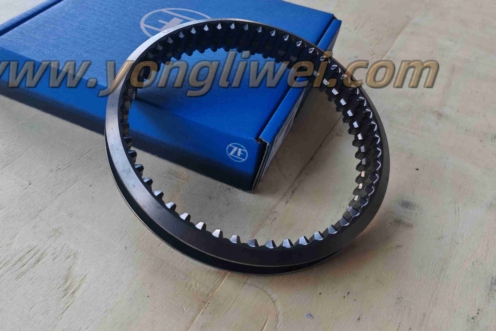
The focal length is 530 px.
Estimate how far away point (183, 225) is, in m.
0.30
